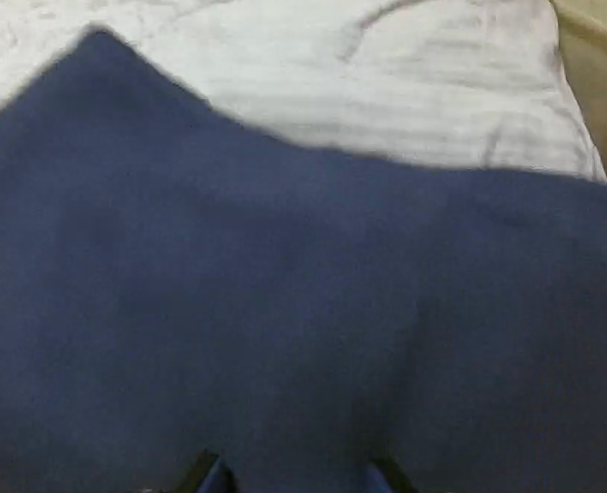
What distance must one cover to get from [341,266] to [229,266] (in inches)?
1.32

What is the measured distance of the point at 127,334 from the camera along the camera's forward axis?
0.157 m

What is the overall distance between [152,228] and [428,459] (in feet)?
0.367

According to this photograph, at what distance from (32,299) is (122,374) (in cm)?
4.5

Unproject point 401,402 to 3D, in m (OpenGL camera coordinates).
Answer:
(0.027, -0.042, -0.144)

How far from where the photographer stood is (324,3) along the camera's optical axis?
2.208ft

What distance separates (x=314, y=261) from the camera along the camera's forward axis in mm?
166

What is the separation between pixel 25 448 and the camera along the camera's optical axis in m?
0.135

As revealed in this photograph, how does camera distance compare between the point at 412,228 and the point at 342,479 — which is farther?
the point at 412,228

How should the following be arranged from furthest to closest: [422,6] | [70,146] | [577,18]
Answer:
[577,18], [422,6], [70,146]

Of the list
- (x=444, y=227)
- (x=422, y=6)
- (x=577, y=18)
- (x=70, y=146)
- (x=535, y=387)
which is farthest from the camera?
(x=577, y=18)

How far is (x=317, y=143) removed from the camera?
18.52 inches

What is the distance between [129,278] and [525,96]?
17.59 inches

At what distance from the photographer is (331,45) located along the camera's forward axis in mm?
572

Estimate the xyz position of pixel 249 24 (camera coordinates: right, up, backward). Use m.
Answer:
(-0.065, 0.277, -0.647)

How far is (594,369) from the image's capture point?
134 mm

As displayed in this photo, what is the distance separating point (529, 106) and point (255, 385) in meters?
0.432

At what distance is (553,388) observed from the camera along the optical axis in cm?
13.3

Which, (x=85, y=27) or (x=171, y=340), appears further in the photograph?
(x=85, y=27)

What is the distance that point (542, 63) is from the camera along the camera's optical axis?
1.820ft

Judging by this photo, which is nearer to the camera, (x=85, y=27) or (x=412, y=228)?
(x=412, y=228)

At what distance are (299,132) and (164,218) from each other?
31.5cm

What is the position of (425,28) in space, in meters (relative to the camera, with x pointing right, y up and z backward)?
(0.137, 0.253, -0.593)
